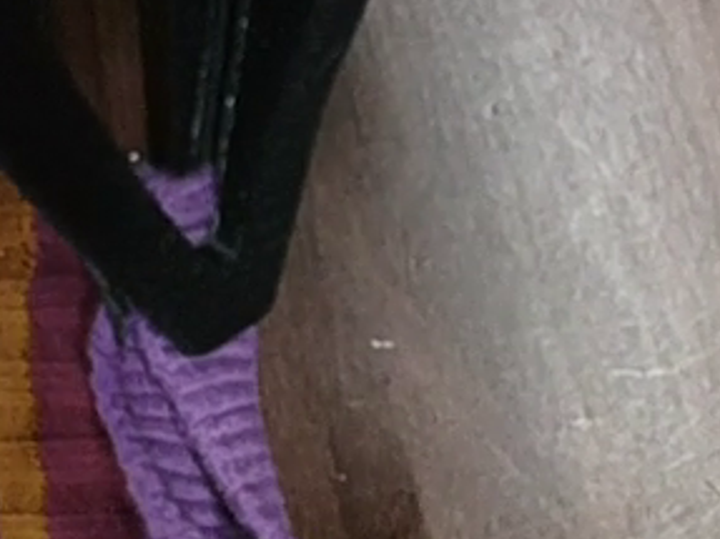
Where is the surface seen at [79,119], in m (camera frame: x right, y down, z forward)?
(-0.026, -0.014, 0.075)

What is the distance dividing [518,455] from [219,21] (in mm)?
78

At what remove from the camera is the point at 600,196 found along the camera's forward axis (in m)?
0.129

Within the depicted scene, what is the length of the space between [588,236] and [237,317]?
5.6 cm

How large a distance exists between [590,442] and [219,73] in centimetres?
7.9

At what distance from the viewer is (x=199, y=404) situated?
0.116m

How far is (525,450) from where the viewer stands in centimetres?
12.8

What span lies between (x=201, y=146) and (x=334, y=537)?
0.064 m

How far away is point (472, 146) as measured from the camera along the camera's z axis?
129mm

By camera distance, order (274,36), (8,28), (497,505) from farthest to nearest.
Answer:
(497,505) > (274,36) > (8,28)

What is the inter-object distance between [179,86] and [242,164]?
0.013m

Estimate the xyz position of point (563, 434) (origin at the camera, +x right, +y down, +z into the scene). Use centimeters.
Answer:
(3.2, 2.6, 12.9)

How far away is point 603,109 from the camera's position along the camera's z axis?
130 mm

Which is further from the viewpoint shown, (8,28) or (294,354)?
(294,354)

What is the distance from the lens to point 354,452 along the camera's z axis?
128 mm

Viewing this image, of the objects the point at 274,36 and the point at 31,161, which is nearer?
the point at 31,161

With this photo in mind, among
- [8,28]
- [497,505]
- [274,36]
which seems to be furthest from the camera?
[497,505]

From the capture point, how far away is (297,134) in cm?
10.1

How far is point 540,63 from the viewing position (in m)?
0.130

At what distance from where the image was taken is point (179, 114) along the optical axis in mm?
105

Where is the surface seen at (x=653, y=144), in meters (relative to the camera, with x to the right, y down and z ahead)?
(0.047, -0.020, 0.130)

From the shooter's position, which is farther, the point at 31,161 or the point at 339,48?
the point at 339,48

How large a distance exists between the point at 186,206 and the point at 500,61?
2.18 inches
